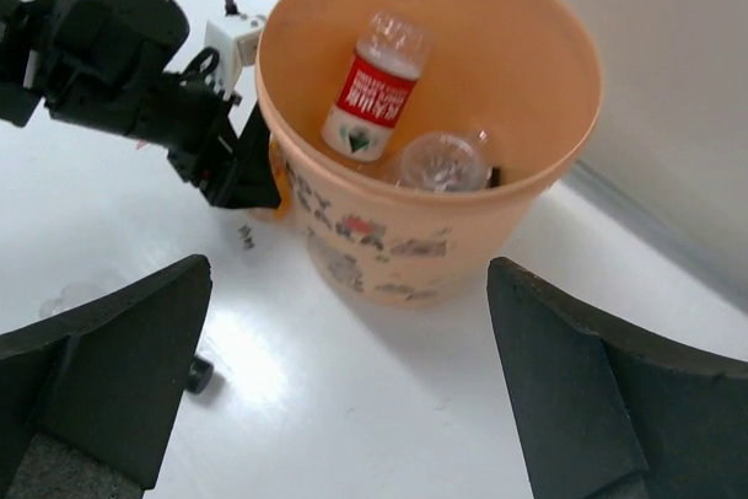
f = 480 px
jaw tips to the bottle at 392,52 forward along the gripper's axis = 0.274 m.
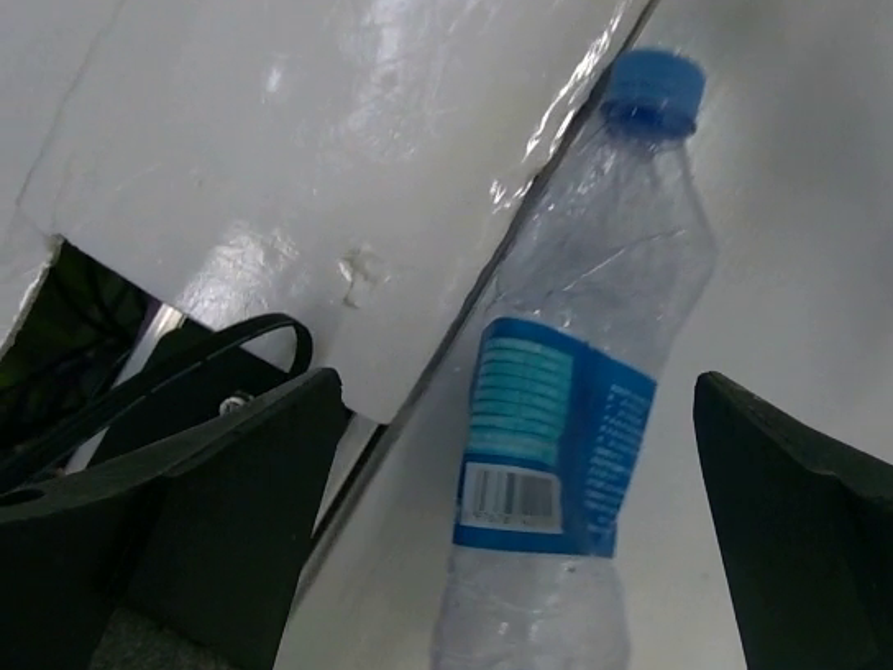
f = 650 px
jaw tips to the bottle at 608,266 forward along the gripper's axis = 0.081 m.
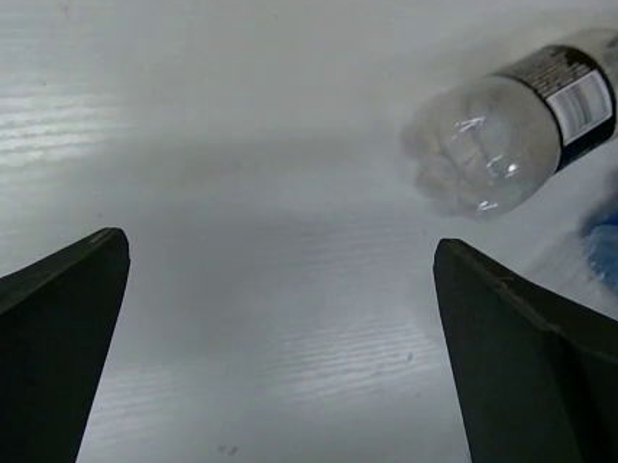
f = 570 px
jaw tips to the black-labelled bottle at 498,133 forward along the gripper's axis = 0.093 m.
